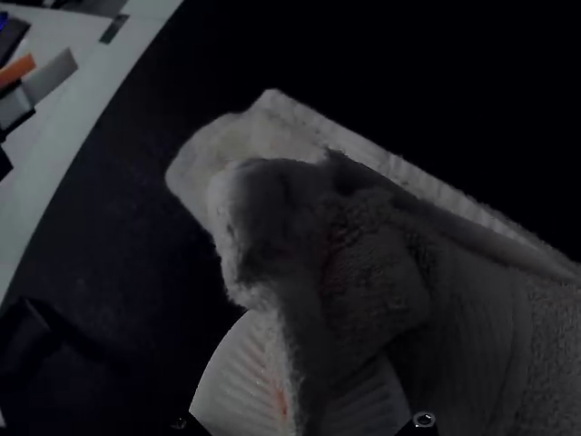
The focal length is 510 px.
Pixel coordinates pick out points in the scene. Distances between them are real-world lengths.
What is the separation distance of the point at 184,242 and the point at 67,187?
0.206m

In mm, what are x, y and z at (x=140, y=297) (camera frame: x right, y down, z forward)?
(-108, 48, 328)

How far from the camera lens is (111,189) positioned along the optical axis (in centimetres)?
39.5

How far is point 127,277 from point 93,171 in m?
0.137

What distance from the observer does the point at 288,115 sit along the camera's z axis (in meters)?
0.292

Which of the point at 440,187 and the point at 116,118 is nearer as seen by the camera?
the point at 440,187

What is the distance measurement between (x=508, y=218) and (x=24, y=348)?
0.432 metres

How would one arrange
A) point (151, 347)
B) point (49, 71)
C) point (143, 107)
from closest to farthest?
point (49, 71), point (151, 347), point (143, 107)

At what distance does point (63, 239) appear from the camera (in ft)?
1.376

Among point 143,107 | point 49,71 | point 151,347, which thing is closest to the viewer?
point 49,71

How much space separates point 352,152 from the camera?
25.2 cm

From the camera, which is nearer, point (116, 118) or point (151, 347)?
point (151, 347)

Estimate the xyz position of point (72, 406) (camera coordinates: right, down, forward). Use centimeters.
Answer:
(-17.9, 14.2, 33.7)

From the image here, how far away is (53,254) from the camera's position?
423mm

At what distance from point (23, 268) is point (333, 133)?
0.375m

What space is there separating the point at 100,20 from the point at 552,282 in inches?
27.45

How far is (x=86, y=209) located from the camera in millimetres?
410

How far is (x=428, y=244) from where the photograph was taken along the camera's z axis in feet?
0.531

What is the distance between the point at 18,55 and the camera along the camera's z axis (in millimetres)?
929

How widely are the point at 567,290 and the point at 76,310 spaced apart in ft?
1.157

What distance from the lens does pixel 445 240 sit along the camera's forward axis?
0.546 ft

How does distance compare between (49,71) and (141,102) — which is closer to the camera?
(49,71)

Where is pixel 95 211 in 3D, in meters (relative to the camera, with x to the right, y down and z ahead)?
(-0.172, -0.014, 0.398)
